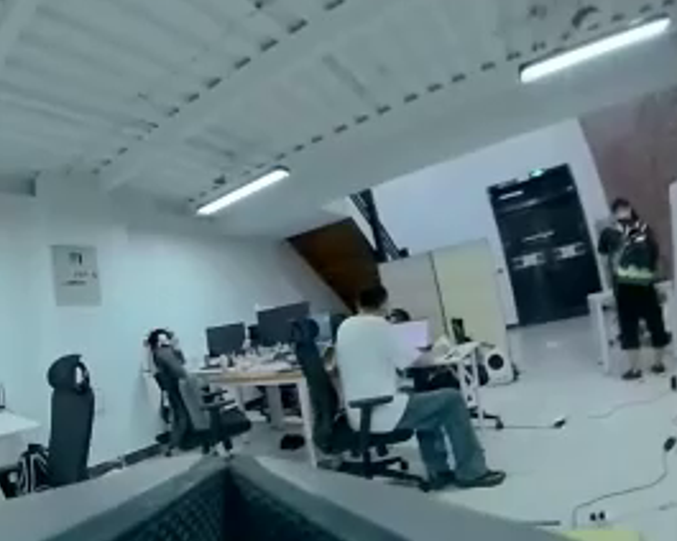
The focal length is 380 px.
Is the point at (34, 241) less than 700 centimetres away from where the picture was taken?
yep
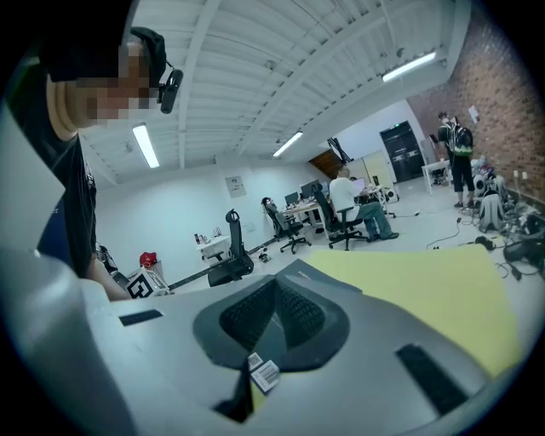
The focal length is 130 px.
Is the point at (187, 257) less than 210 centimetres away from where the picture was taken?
nope
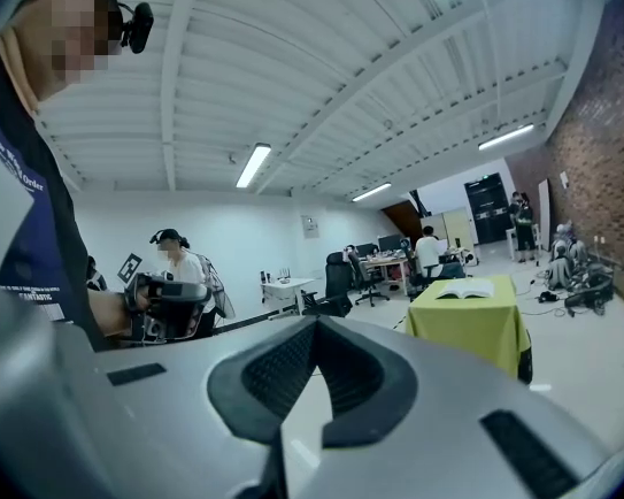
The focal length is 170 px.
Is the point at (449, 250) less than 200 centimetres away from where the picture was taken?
nope
